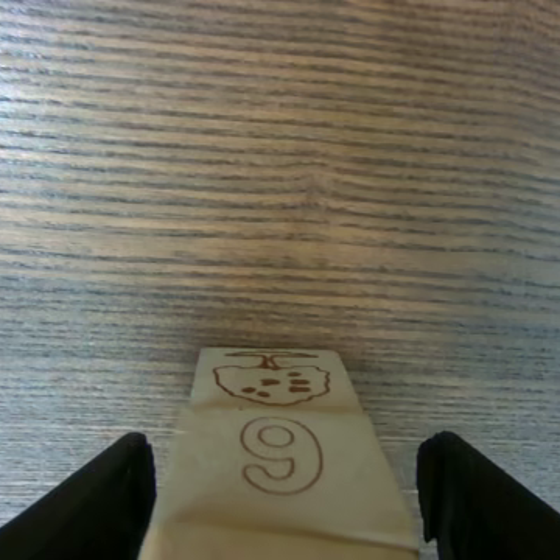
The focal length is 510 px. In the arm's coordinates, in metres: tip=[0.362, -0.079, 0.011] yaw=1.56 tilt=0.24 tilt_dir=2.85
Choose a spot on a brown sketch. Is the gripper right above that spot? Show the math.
Brown sketch: pixel (279, 441)
Going straight down, the gripper lands at: (284, 404)
Error right in the picture ≈ -0.003 m
Error up in the picture ≈ 0.012 m (measured in the arm's xy plane; from this camera angle, the point appears below the landing spot)
Picture right, in the arm's axes = (cos(yaw), sin(yaw)) = (cos(1.56), sin(1.56)) = (0.011, 1.000)
Picture up, in the arm's axes = (-sin(yaw), cos(yaw)) = (-1.000, 0.011)
Move = error right * picture right + error up * picture up = -0.003 * (0.011, 1.000) + 0.012 * (-1.000, 0.011) = (-0.012, -0.003) m
New position = tip + move = (0.362, -0.079) + (-0.012, -0.003) = (0.350, -0.082) m
Length of the move = sqrt((-0.012)^2 + (-0.003)^2) = 0.012 m
Lined up (within 0.02 m)? 0.012 < 0.02, so yes
